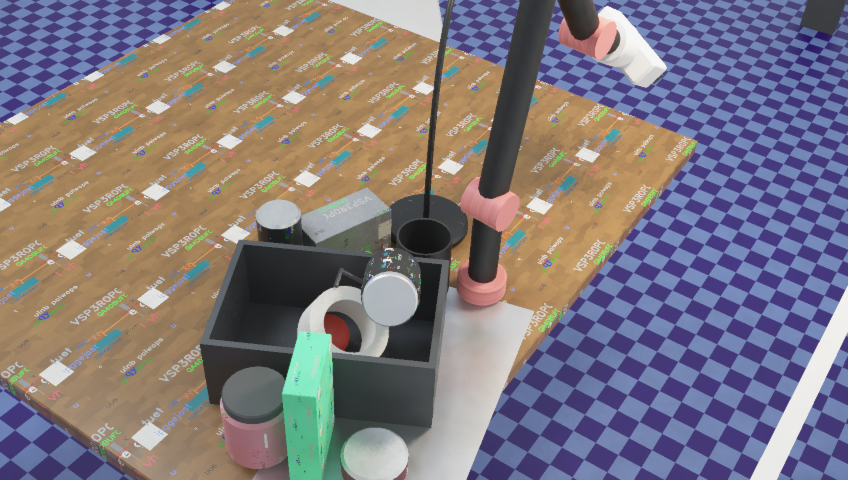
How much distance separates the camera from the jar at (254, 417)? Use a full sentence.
From the viewpoint of this photo, the jar at (254, 417) is 1.15m away.
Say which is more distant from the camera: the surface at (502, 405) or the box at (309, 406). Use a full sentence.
Of the two, the surface at (502, 405) and the box at (309, 406), the farther is the surface at (502, 405).
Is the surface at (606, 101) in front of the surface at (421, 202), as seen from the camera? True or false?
false
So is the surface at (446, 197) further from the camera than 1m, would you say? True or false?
true
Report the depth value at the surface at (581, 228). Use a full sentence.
The distance between the camera and the surface at (581, 228) comes out to 1.60m.
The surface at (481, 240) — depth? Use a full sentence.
The camera sees the surface at (481, 240) at a depth of 1.38m.
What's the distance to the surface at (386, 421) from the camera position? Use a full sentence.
From the lens, the surface at (386, 421) is about 1.28m away.
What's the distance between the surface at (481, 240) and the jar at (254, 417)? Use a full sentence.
The Euclidean distance from the surface at (481, 240) to the jar at (254, 417) measures 0.42m.
